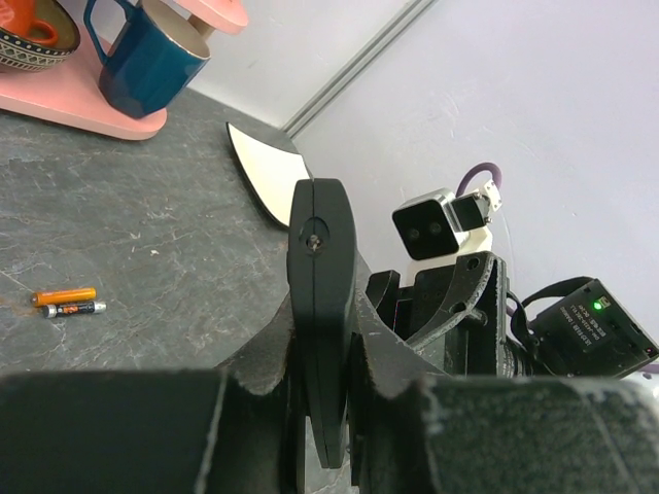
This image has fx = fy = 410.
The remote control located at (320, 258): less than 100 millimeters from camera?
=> Yes.
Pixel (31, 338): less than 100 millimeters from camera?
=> No.
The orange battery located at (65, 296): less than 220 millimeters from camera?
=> No.
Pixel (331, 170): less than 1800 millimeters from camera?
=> Yes.
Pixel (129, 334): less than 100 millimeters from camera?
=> No.
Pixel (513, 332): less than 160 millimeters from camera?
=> No.
